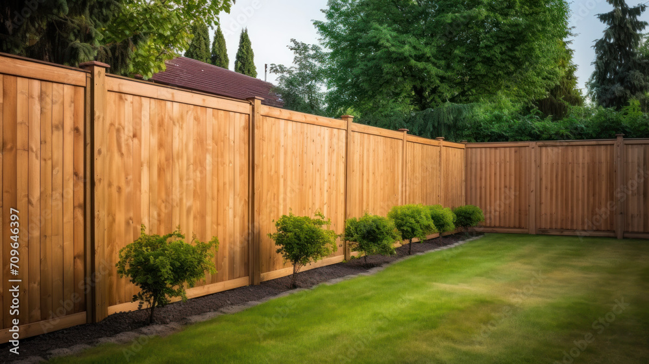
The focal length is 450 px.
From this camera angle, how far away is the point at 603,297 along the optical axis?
5.44 m

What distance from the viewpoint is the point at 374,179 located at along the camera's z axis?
328 inches

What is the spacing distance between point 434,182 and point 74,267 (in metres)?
8.38

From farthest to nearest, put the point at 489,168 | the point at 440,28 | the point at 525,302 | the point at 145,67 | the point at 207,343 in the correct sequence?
the point at 440,28
the point at 489,168
the point at 145,67
the point at 525,302
the point at 207,343

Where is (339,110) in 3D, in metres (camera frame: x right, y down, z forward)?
(0.68, -3.19, 20.20)

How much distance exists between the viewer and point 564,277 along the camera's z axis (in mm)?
6547

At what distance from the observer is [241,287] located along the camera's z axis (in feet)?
18.0

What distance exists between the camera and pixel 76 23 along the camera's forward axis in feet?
22.5

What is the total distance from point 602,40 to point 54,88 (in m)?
32.0

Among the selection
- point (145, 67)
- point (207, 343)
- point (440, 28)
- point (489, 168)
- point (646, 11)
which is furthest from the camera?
point (646, 11)

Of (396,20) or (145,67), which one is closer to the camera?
(145,67)

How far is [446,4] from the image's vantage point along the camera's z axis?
1697 centimetres

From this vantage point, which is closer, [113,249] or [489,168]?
[113,249]

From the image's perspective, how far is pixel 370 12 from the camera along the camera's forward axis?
1795 cm

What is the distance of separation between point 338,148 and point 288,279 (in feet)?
7.57

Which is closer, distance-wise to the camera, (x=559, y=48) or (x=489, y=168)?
(x=489, y=168)

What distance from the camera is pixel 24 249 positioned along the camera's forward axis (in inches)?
136

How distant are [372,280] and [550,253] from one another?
4503mm

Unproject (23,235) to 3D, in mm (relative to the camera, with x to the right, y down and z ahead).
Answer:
(-2281, 406, 3445)

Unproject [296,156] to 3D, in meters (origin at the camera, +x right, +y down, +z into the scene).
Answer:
(-0.39, -0.35, 6.37)

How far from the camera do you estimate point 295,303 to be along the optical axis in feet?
16.4

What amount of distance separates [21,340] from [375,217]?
5.03m

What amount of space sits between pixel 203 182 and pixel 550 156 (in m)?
9.68
